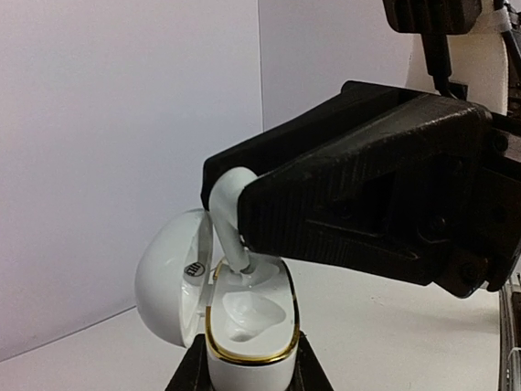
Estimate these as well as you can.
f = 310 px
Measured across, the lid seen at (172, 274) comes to 21mm.
